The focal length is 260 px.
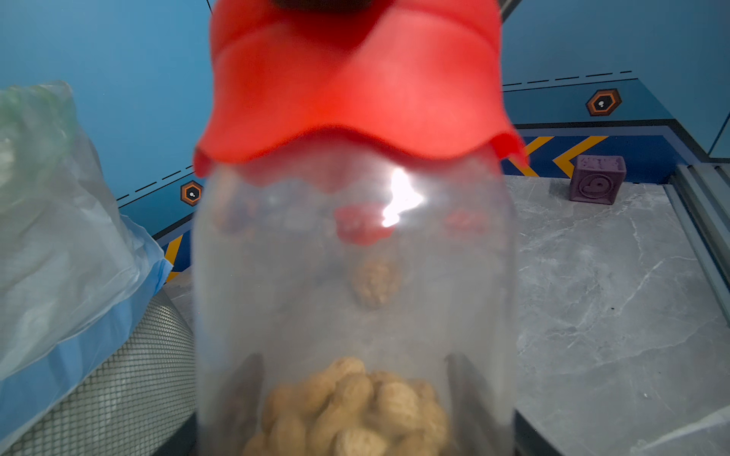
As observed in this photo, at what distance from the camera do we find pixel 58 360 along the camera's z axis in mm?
120

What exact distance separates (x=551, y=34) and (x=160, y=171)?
29.14 inches

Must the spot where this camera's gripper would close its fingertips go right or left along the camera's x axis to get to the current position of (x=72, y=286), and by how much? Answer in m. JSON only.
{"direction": "left", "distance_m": 0.147}

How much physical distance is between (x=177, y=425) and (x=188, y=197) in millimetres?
410

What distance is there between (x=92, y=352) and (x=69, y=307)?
1.03 inches

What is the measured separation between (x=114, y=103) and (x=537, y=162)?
80.3 cm

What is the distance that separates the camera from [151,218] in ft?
1.499

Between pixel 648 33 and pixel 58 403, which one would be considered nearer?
pixel 58 403

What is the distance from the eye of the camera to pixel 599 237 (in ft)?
1.179

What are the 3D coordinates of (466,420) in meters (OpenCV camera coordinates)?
(0.036, 0.060, 0.084)

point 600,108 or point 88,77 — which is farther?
point 600,108

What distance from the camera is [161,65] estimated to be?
44.3cm

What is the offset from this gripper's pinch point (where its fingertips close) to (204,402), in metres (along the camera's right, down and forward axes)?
(-0.125, 0.087, 0.114)

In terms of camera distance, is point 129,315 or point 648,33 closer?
point 129,315

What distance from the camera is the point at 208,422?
64 millimetres

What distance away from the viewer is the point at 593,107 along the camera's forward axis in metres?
0.473

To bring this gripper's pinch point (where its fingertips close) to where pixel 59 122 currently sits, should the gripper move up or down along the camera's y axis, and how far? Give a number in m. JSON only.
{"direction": "up", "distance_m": 0.098}

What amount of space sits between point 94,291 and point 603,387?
38.3 cm

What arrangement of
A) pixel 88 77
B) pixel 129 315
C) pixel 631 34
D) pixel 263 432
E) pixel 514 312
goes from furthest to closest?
pixel 631 34
pixel 88 77
pixel 514 312
pixel 129 315
pixel 263 432

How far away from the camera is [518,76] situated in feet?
1.685

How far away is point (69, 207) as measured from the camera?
0.139 m

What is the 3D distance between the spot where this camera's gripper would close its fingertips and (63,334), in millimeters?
143

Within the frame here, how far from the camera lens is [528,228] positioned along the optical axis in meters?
0.400

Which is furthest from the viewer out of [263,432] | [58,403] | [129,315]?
[129,315]

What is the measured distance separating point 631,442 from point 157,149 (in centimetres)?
68.1

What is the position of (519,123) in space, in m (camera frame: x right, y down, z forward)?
(0.351, -0.204, 0.553)

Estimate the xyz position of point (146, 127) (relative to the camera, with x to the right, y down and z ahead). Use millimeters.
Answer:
(-361, -155, 437)
